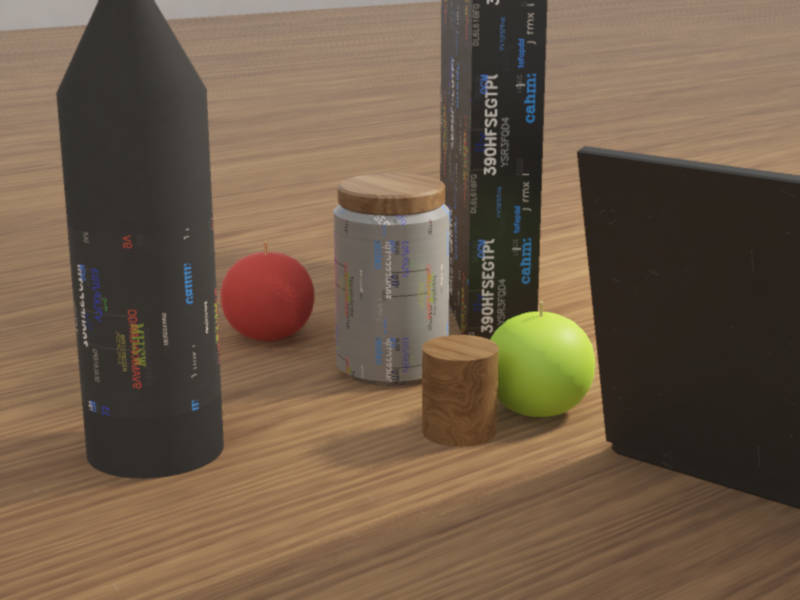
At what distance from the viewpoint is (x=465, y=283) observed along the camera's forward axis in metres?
1.020

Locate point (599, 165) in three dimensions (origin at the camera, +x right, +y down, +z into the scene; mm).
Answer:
(113, -76, 726)

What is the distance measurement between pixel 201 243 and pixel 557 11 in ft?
10.864

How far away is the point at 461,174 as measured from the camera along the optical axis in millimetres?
1024

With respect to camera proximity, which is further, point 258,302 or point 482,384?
point 258,302

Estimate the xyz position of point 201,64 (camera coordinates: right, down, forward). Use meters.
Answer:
(-0.421, -0.499, 2.726)

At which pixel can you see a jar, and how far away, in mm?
[389, 275], 910 mm

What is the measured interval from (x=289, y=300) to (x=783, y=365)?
42.1cm

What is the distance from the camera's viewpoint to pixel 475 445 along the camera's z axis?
840 millimetres

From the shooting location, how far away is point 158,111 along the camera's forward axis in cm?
73.1

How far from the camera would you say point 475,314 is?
3.316ft

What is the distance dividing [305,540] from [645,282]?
24.4 centimetres

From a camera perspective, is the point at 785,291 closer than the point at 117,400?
Yes

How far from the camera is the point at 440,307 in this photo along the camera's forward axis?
0.937 metres

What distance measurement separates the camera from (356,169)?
1.682 m

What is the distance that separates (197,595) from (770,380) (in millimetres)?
335

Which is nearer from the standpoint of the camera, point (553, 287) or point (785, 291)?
point (785, 291)

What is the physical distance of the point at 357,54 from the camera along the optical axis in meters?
2.886
